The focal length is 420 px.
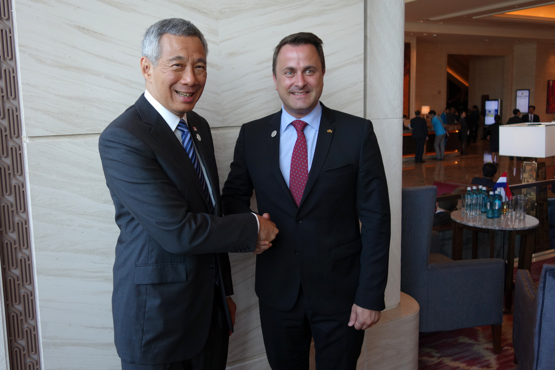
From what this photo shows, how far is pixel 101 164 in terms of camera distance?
2.01m

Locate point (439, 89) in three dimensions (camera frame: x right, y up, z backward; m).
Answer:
(7.53, 4.46, -19.69)

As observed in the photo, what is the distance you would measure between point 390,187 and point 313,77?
1253 mm

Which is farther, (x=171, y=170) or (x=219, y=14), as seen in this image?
(x=219, y=14)

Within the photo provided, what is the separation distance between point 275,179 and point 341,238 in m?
0.39

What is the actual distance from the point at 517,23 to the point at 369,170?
697 inches

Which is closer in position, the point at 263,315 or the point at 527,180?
the point at 263,315

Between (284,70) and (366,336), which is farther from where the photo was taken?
(366,336)

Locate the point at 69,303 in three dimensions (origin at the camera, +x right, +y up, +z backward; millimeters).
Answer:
(-994, -565, -2029)

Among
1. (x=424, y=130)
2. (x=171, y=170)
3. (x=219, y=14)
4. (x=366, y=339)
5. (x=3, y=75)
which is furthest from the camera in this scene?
(x=424, y=130)

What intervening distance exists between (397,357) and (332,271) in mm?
1456

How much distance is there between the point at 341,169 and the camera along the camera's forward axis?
182 centimetres

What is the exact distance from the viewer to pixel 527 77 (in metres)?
21.3

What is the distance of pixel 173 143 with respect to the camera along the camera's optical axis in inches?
62.1

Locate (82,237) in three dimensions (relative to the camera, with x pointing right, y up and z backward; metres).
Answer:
(-0.93, -0.25, -2.02)

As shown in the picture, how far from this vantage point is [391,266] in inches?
114

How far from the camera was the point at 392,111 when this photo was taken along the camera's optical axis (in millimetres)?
2738

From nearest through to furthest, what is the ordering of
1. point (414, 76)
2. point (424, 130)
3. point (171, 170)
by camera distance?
point (171, 170) → point (424, 130) → point (414, 76)

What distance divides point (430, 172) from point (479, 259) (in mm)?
9252

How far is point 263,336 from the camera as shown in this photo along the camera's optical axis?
211cm

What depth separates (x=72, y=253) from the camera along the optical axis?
2006 millimetres

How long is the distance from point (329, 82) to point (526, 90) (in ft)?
74.5

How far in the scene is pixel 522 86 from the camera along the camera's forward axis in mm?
21562
